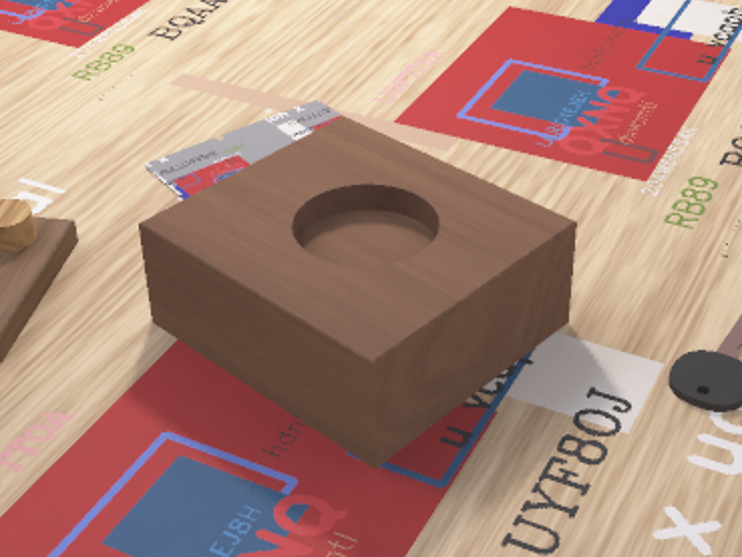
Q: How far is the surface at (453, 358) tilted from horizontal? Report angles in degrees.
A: 90
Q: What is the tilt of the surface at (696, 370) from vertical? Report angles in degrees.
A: 90
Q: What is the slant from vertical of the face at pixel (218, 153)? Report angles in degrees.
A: 90
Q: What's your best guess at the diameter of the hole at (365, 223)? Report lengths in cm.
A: 5
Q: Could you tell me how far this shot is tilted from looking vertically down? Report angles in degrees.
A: 54
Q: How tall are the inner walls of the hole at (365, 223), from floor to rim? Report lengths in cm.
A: 1
